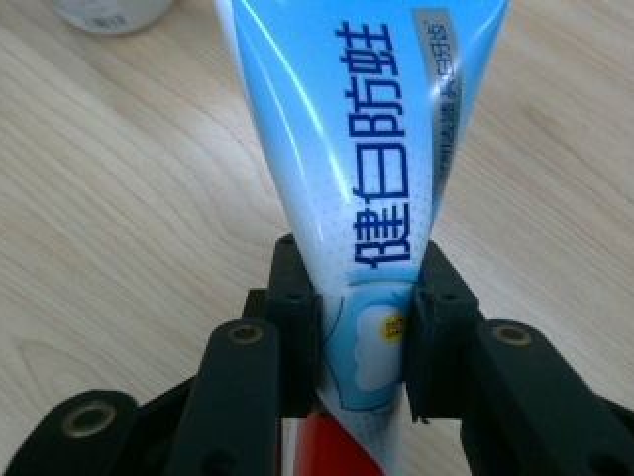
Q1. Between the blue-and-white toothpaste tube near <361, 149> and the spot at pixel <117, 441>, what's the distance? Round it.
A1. about 0.06 meters

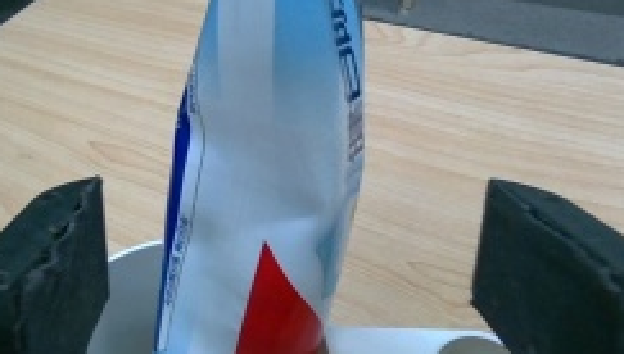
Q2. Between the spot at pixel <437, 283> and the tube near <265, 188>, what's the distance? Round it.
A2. about 0.19 meters

